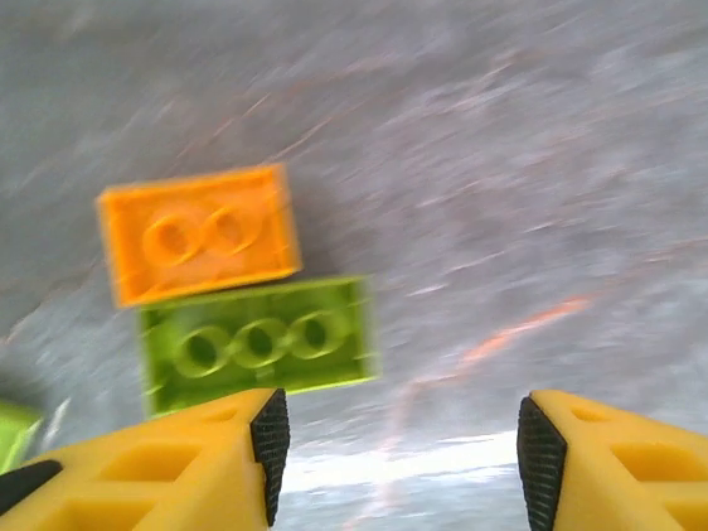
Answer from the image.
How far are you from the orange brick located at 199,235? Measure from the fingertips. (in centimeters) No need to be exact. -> Around 8 centimeters to the orange brick located at 199,235.
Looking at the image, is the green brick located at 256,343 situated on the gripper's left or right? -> Left, as far as I can tell.
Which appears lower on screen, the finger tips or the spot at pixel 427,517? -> In the photo, the spot at pixel 427,517 appears lower than the finger tips.
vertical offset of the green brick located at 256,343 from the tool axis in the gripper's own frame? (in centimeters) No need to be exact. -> The TCP, moving up or down in gripper coordinates to center on the green brick located at 256,343, needs to go 2 centimeters down.
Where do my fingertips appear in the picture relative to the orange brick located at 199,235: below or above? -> The fingertips appear below the orange brick located at 199,235 in the picture.
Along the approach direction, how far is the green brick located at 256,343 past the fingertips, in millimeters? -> 47 millimeters more.
